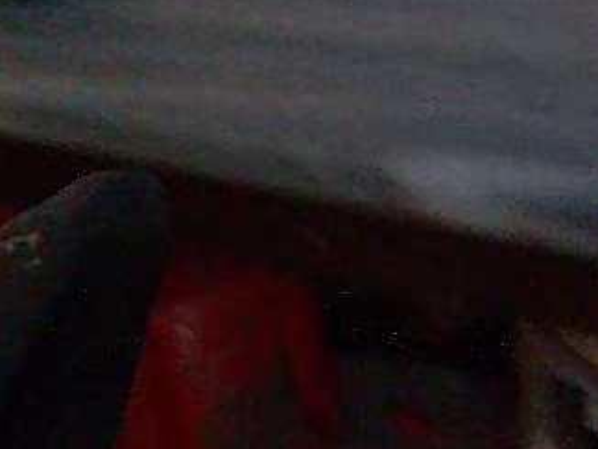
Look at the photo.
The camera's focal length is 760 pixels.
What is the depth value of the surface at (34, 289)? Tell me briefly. Roughly 0.070 m from the viewpoint.
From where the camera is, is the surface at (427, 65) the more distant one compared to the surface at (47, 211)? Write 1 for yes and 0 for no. 1
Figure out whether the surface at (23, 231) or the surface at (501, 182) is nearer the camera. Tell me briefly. The surface at (23, 231), by the look of it.
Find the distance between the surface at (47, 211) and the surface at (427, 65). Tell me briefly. Around 0.141 m, point to point.
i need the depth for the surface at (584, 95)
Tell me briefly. 0.192 m, roughly.
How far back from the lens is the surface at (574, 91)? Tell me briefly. Close to 0.193 m.
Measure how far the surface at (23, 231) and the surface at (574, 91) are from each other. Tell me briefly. It comes to 0.158 m.
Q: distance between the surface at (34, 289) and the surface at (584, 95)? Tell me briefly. Roughly 0.163 m in a straight line.
